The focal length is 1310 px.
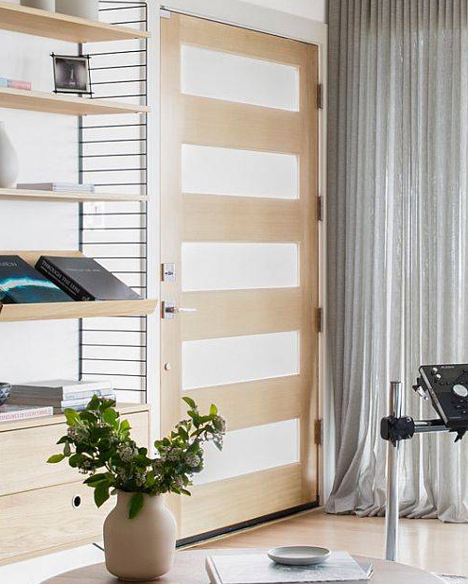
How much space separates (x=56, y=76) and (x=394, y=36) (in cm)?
204

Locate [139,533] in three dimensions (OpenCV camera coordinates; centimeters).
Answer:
(-21, 55, 298)

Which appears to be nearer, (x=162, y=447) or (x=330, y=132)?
(x=162, y=447)

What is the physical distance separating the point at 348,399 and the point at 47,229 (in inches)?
80.3

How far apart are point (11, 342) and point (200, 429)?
184 cm

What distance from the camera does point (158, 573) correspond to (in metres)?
3.00

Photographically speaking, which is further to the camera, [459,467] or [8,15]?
[459,467]

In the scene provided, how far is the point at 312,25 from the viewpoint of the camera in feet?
20.5

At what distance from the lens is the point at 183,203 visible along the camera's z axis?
5510mm

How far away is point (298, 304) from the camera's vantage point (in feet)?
20.4

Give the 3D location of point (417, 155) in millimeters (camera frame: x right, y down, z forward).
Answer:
(857, -639, 6070)

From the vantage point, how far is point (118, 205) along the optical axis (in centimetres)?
514

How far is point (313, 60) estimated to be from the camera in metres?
6.31

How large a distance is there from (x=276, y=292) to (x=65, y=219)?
1441 mm

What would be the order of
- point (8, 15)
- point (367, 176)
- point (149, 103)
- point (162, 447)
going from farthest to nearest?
1. point (367, 176)
2. point (149, 103)
3. point (8, 15)
4. point (162, 447)

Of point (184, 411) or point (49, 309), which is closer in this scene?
point (49, 309)

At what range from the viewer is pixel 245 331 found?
587cm

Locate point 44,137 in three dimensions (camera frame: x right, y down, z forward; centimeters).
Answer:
(-68, -56, 484)

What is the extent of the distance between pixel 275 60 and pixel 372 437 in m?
1.83

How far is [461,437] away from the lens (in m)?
4.29

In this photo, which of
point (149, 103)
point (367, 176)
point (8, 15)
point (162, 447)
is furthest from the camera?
point (367, 176)

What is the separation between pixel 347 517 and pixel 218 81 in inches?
83.3

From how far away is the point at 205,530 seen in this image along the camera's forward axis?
5593mm
